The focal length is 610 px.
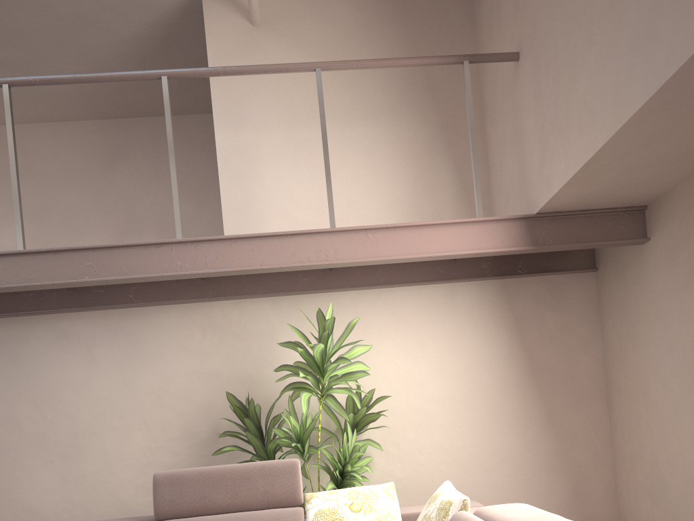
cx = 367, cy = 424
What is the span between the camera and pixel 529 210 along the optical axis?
12.1ft

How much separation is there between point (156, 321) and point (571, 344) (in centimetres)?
289

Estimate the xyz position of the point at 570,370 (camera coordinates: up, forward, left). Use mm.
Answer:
(385, 4374, -1442)

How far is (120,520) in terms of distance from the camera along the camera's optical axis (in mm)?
3329

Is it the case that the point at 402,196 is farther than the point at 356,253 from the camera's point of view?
Yes

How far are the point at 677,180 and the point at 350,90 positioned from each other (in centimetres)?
234

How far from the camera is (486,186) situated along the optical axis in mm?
4435

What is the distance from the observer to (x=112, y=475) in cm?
414

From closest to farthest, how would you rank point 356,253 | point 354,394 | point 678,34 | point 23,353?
point 678,34 → point 356,253 → point 354,394 → point 23,353

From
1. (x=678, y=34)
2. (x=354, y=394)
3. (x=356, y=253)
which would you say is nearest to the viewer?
(x=678, y=34)

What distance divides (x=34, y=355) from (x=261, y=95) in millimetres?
2372

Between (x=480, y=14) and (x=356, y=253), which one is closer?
(x=356, y=253)

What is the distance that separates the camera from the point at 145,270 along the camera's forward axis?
347cm

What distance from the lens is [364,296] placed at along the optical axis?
4270mm

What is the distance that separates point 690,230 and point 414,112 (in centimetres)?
215

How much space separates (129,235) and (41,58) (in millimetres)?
1535

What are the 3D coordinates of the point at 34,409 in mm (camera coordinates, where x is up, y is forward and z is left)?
(103, 4103, 2224)

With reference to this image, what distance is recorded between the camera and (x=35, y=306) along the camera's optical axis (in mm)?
4093

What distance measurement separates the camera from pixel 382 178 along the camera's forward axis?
4380mm

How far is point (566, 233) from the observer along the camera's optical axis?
3649 mm

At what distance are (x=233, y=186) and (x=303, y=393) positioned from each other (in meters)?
1.77

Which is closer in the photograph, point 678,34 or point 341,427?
point 678,34

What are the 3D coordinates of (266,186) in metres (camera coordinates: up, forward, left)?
(1.67, 4.32, 0.72)
